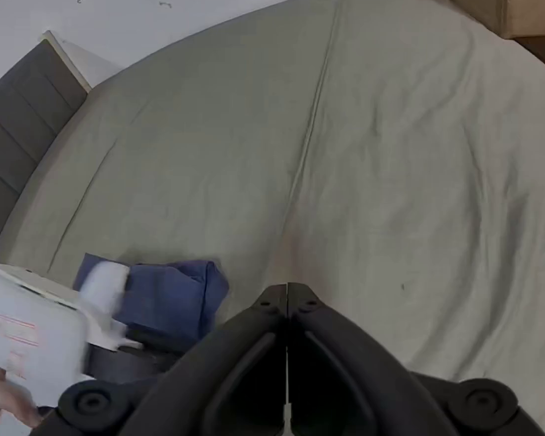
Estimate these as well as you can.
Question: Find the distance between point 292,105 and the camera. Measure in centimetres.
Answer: 43.9

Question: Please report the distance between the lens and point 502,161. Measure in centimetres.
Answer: 25.8

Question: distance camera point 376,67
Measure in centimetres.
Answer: 42.1

